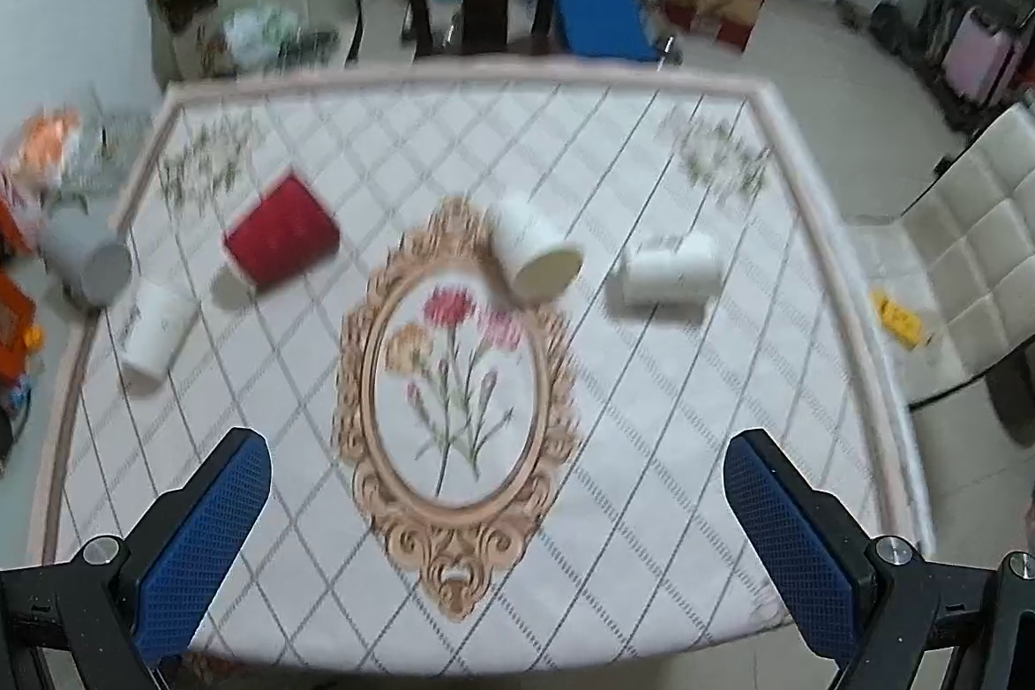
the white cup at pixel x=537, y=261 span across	0.062 metres
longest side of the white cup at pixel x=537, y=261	0.101 metres
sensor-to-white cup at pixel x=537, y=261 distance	0.477 metres
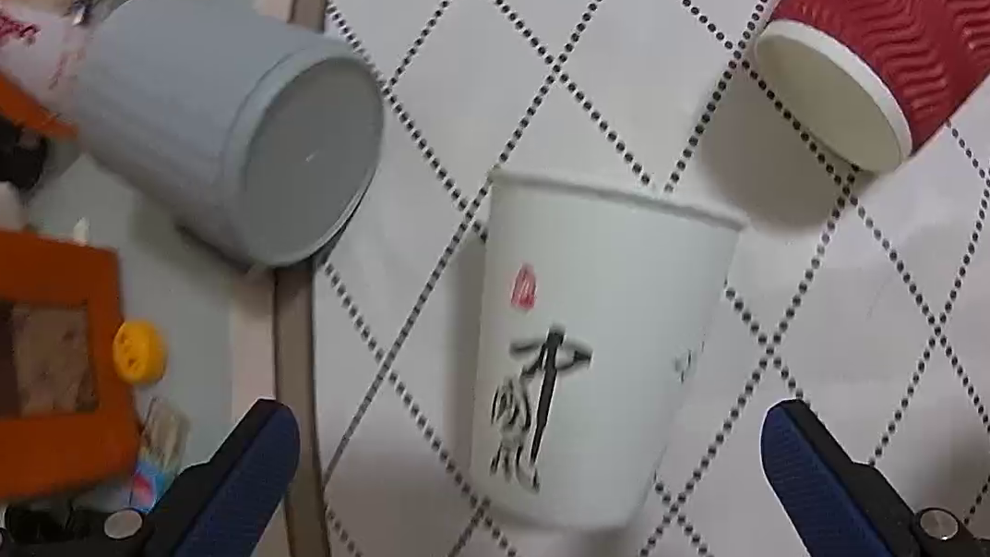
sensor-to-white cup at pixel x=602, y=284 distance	0.128 metres
